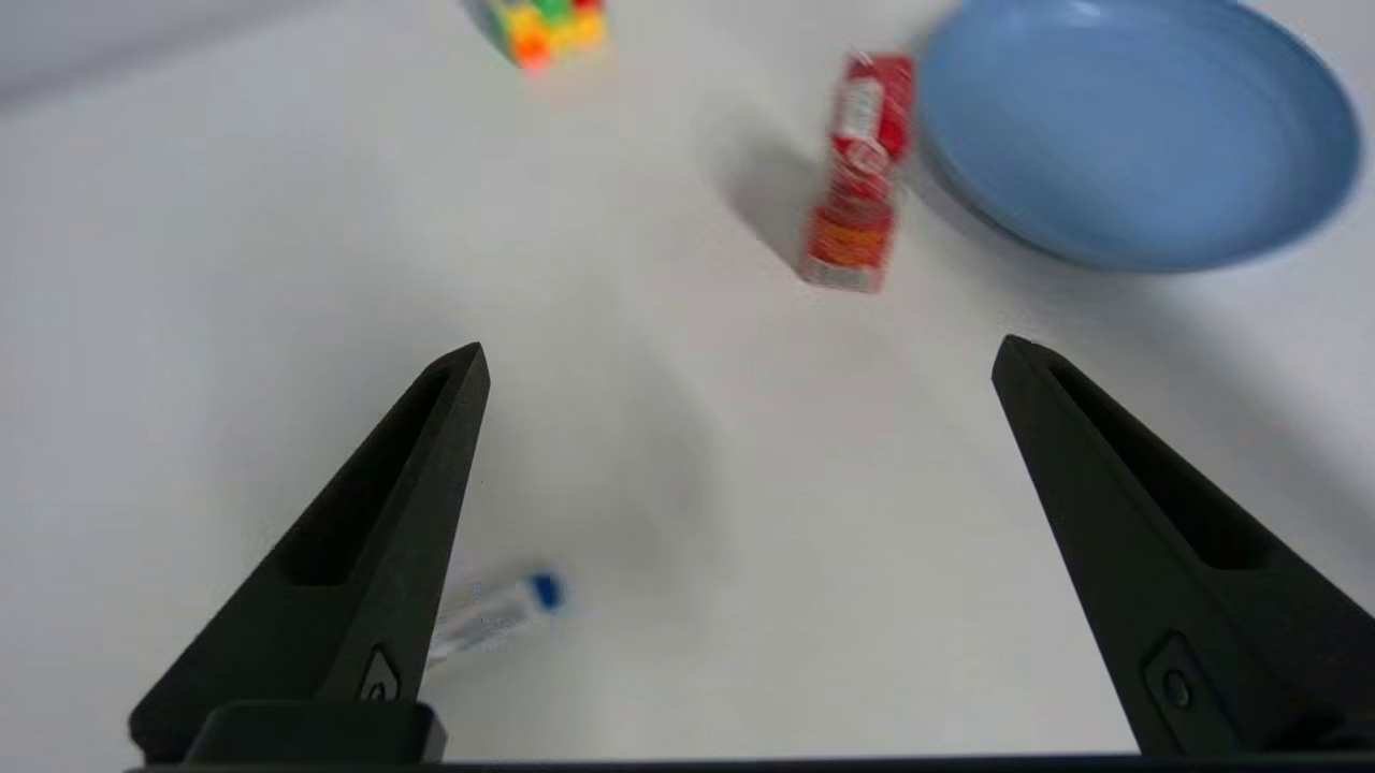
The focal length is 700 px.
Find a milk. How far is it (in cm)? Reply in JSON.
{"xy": [858, 176], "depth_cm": 25.4}
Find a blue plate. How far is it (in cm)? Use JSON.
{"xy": [1138, 129], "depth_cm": 35.3}
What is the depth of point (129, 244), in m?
0.347
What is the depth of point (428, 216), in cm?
34.8
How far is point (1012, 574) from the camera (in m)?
0.257
